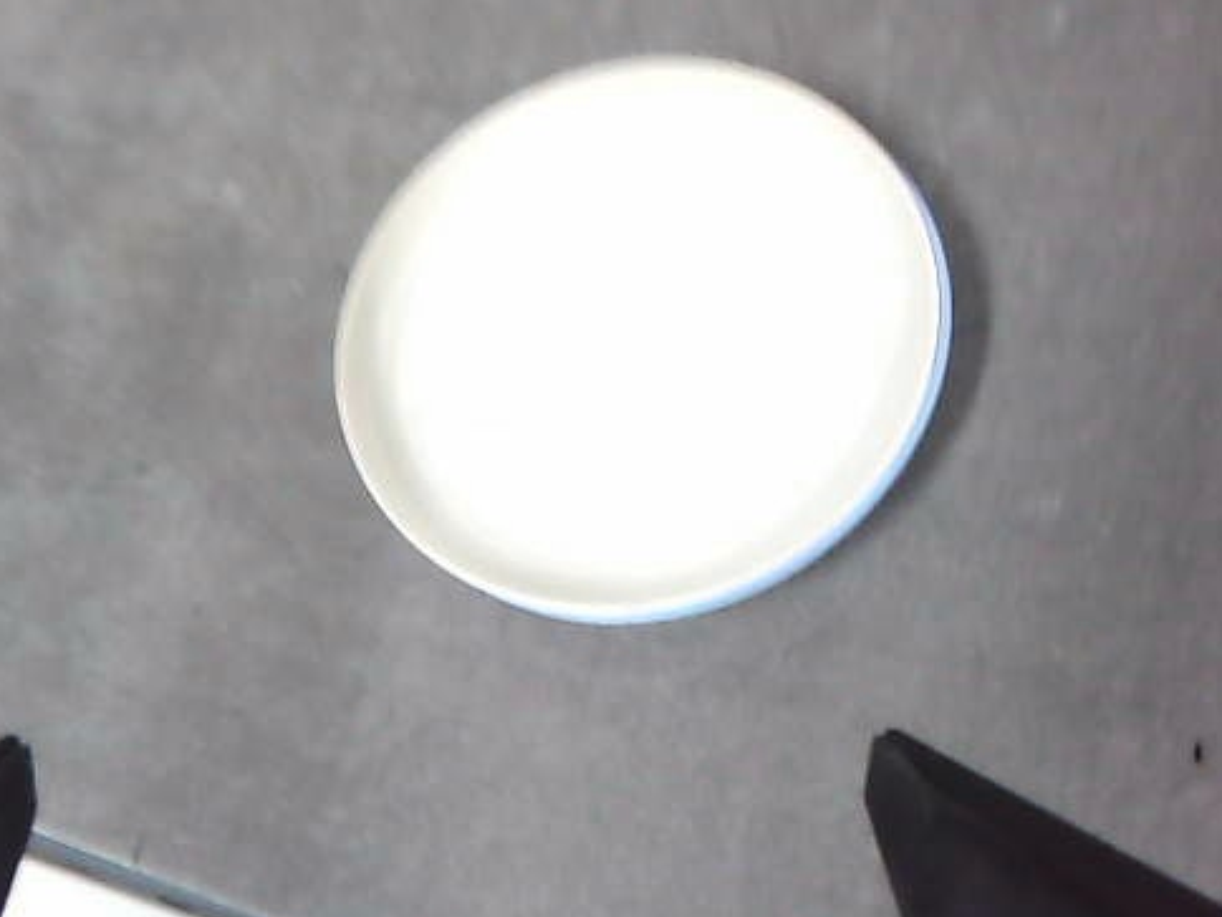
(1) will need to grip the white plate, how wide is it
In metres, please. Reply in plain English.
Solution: 0.201m, roughly.
